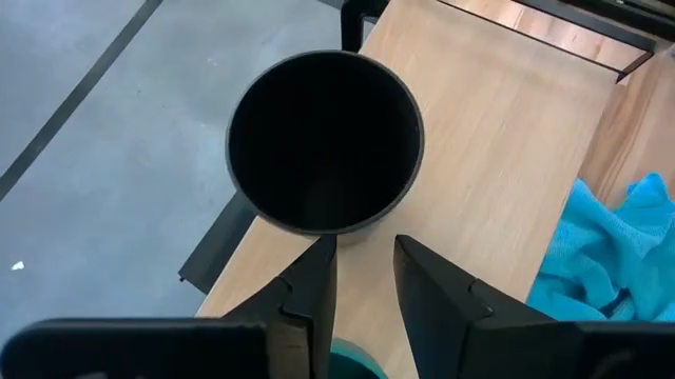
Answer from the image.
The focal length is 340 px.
To land the fingertips on the blue cloth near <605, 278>, translate the gripper 26.1 cm to the right, 14.5 cm down and 19.9 cm forward.
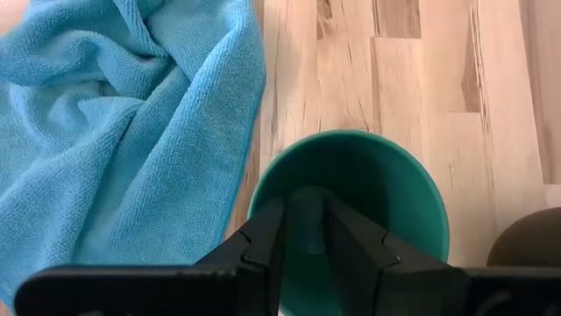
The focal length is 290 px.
To land the fingertips on the blue cloth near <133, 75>, translate the gripper 11.5 cm to the left, 4.4 cm up and 10.9 cm forward.
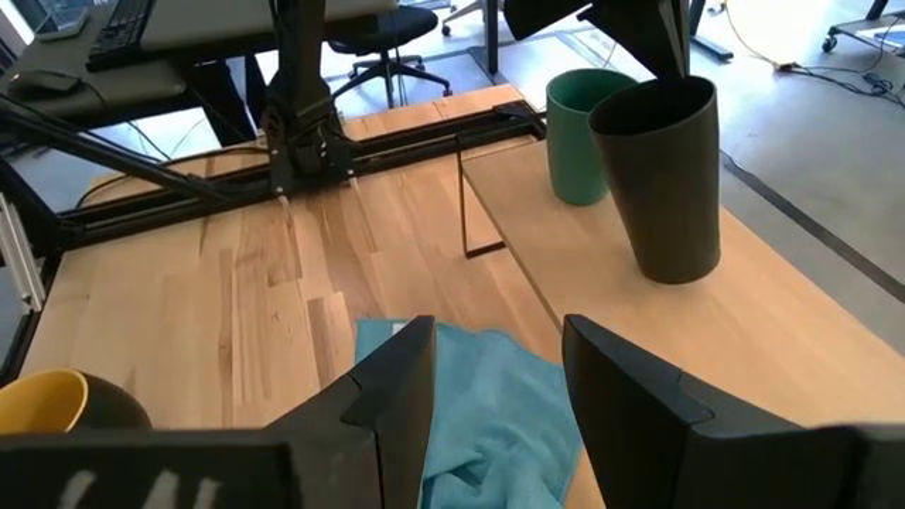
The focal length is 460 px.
To land the fingertips on the teal cup near <580, 86>, translate the gripper 9.5 cm to the right, 5.4 cm up and 34.4 cm forward.
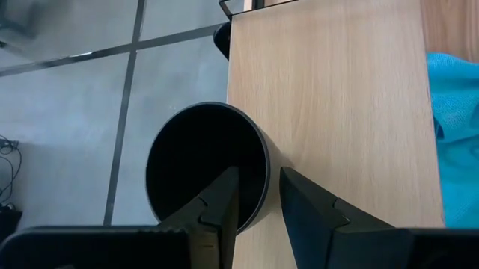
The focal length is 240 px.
To land the fingertips on the blue cloth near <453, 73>, translate the gripper 25.7 cm to the right, 2.7 cm up and 21.6 cm forward.
